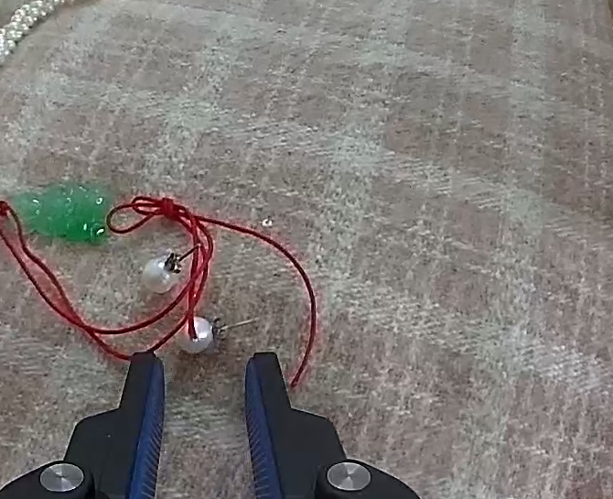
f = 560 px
Between point (133,434) and point (291,262), the object deeper in the scene is point (291,262).
Between point (101,113) and point (449,410), the object deeper in the scene is point (101,113).
The camera sees point (332,310) at a depth of 13.2 centimeters.
Relative to the camera, point (98,188) sits at a depth of 14.3 centimeters.
Point (332,310) and point (133,434) are 6.0 centimeters apart.
The distance between the lens and point (141,328) is 12.8 centimeters.
A string stretched from point (98,188) to point (141,328) would measure 4.2 centimeters.
